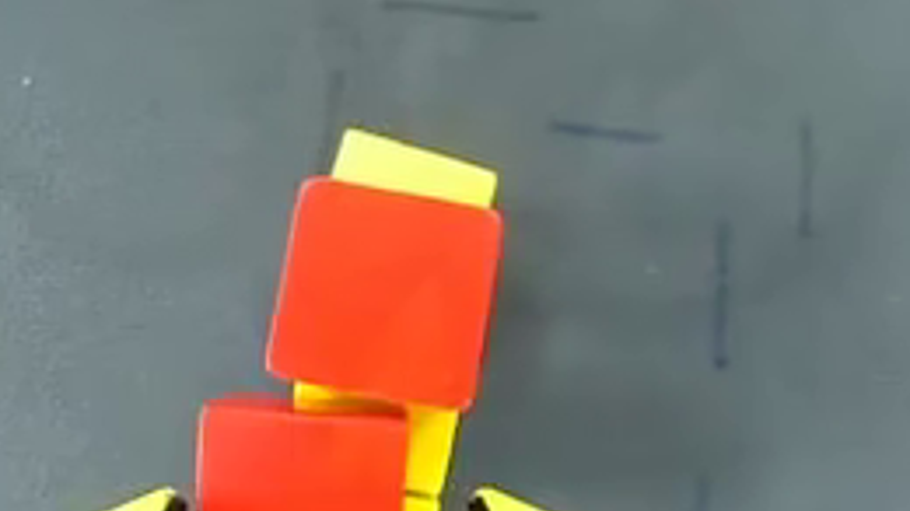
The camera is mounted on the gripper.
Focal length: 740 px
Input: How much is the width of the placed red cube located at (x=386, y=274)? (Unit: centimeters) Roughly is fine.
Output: 3 cm
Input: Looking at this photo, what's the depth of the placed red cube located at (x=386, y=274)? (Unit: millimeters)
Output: 105 mm
